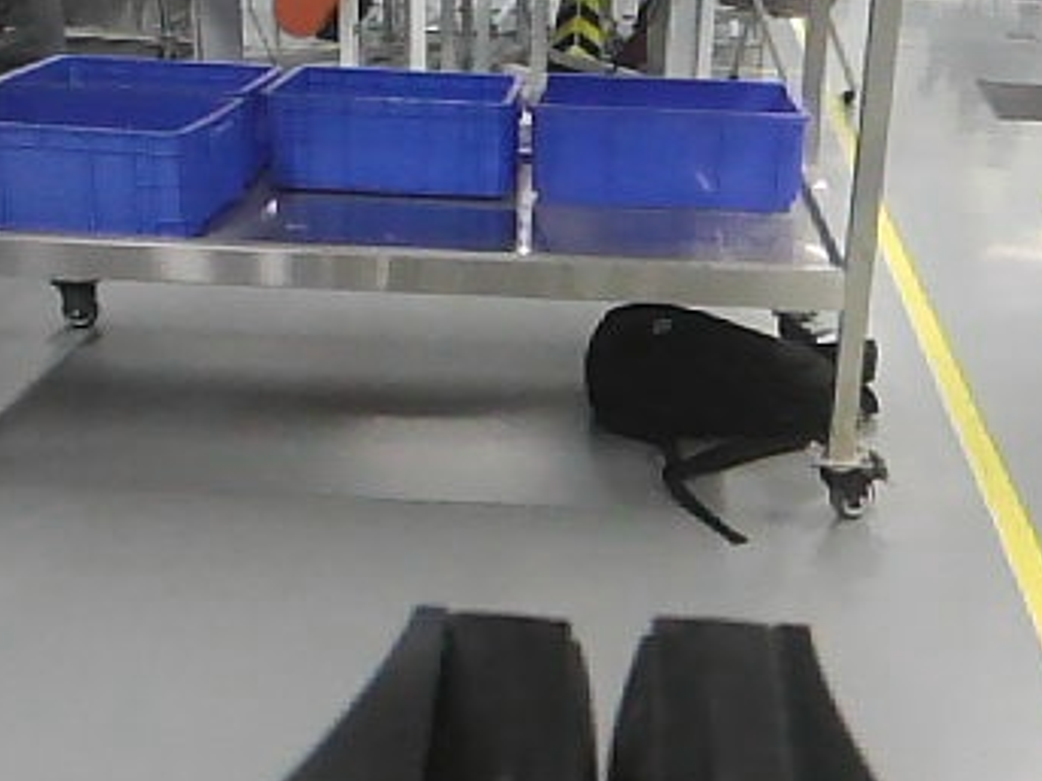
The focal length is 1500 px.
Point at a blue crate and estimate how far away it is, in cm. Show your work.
Position in the image: (615, 138)
Edges: (667, 209), (672, 81)
Apparent size = √((672 − 667)² + (209 − 81)²) = 128 px
Real size ≈ 20.6 cm
Depth = focal length × real size ÷ apparent size = 1500 × 20.6 ÷ 128 = 241.4 cm
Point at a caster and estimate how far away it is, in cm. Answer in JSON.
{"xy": [83, 317], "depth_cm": 292.3}
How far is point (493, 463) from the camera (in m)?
2.426
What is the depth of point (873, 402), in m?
2.713
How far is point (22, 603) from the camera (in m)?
1.992
